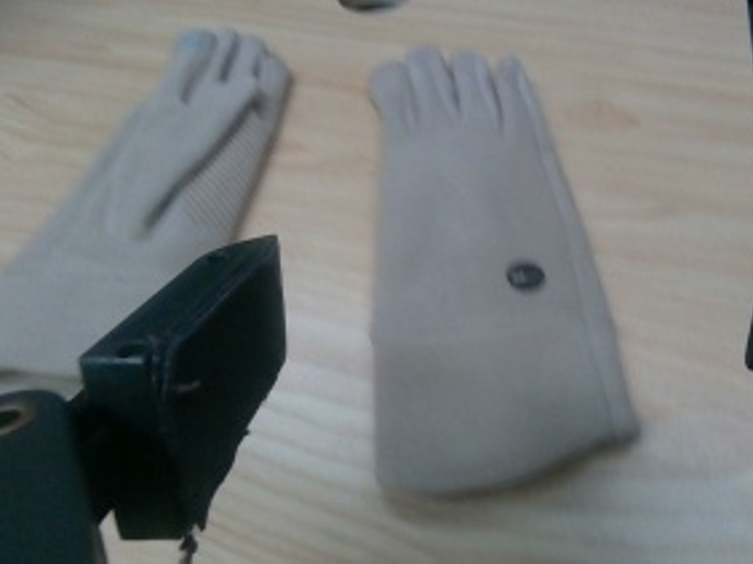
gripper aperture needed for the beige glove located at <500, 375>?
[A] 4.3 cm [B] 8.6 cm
B
